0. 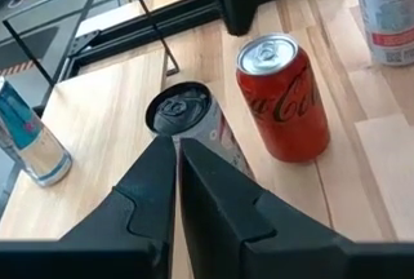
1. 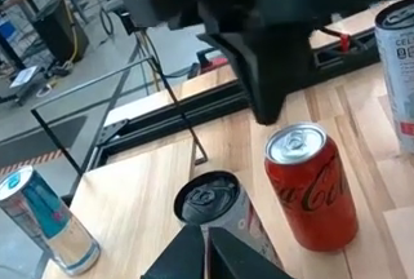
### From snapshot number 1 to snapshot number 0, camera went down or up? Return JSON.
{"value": "down"}

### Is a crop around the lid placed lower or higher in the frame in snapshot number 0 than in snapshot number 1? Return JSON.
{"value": "higher"}

